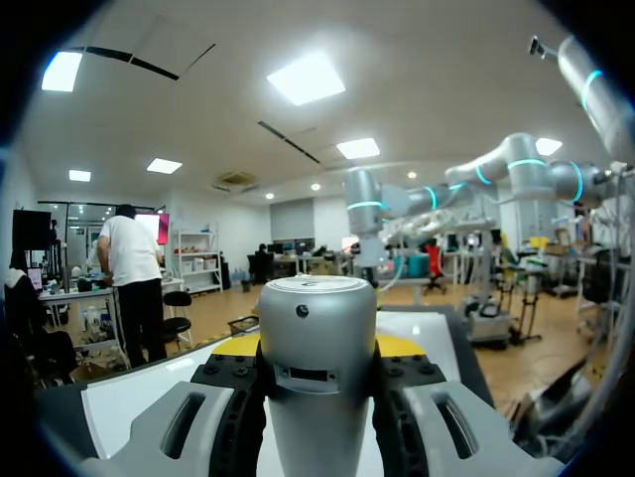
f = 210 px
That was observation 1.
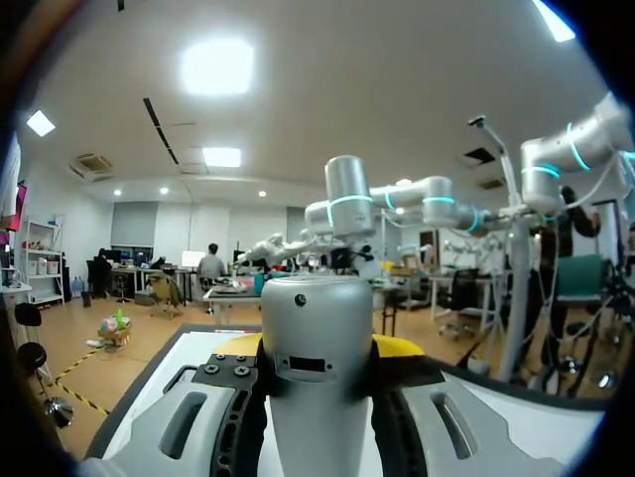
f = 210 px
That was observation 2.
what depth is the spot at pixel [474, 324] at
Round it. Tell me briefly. The depth is 2.4 metres.
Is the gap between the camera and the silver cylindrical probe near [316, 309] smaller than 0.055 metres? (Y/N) N
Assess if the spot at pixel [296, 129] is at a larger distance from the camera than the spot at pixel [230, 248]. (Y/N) N
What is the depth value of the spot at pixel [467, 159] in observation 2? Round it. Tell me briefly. The camera is 2.6 metres from the spot at pixel [467, 159] in observation 2.
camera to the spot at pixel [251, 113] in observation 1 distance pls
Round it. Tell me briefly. Roughly 2.1 metres from the viewpoint.
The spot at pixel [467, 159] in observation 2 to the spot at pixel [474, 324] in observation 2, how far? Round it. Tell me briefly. That's roughly 2.6 metres.
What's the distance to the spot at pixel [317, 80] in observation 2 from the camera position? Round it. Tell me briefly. Looks like 1.5 metres.
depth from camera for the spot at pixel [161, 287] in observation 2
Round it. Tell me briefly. The depth is 2.7 metres.
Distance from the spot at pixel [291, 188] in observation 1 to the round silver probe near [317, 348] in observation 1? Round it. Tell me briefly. ~5.2 metres
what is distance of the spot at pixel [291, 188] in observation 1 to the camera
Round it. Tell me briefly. I'd estimate 5.0 metres.
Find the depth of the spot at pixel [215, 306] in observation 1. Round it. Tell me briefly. I'd say 3.4 metres.
